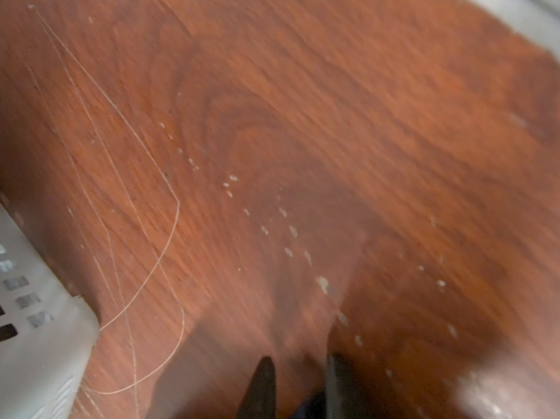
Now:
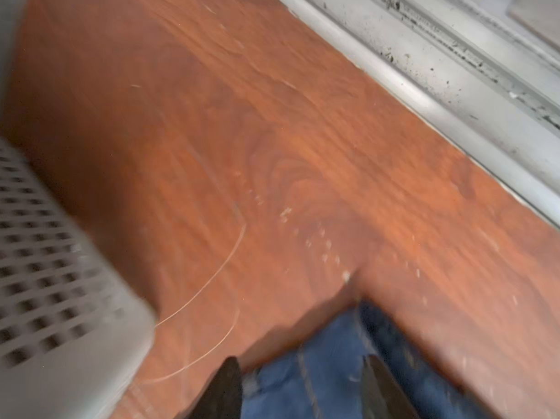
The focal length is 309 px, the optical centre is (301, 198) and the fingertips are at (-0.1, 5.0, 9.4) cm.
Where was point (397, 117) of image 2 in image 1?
out of view
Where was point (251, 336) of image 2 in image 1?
[202, 354]
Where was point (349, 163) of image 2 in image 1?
[319, 92]
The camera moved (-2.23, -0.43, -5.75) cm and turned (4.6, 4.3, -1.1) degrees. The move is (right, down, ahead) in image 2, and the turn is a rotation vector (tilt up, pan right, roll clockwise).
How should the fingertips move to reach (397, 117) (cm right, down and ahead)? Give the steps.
Same point in image 1: out of view, so can't triangulate
Estimated depth ≈ 12.8 cm
Right of the camera ≈ 4.0 cm
Down from the camera ≈ -3.2 cm
Offset = (right, down, depth) - fingertips = (4.0, -3.2, 12.8) - (-0.1, 5.0, 9.4) = (4.1, -8.2, 3.4) cm
Would the fingertips close on that exact spot? no
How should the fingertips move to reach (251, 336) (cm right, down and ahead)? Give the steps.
Same point in image 1: (202, 354)
Lens distortion: small
With the camera's turn undone = (202, 354) rotated by (-4.6, -4.3, 1.1) degrees = (167, 389)
Parallax in x = 167 - 251 = -84 px
Pixels from centre = 167 - 301 = -134 px
Depth = (focal length · move right - pixels from centre · move ahead) / parallax = (309 · (-2.23) - (-134) · (-5.75)) / (-84) = (-689.07 - 770.5) / (-84) = -1459.57 / (-84) = 17.4 cm
Right of the camera ≈ -2.8 cm
Down from the camera ≈ 7.3 cm
Offset = (right, down, depth) - fingertips = (-2.8, 7.3, 17.4) - (-0.1, 5.0, 9.4) = (-2.7, 2.3, 8.0) cm
Would the fingertips close on that exact spot? no
